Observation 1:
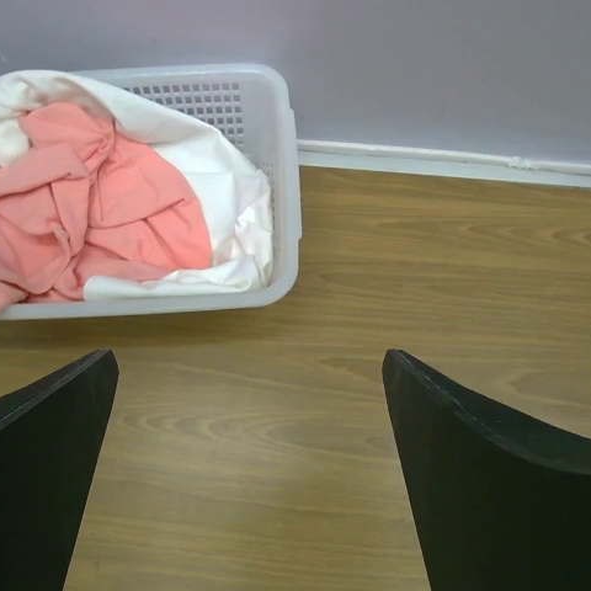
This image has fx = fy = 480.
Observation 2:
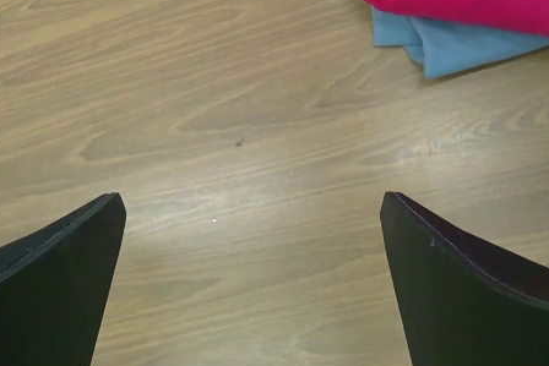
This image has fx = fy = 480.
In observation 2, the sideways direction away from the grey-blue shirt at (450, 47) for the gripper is left.
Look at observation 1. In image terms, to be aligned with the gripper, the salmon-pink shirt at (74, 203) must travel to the right.
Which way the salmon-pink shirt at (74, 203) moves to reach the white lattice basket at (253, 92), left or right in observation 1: right.
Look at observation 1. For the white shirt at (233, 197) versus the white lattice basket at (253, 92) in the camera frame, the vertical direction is down.
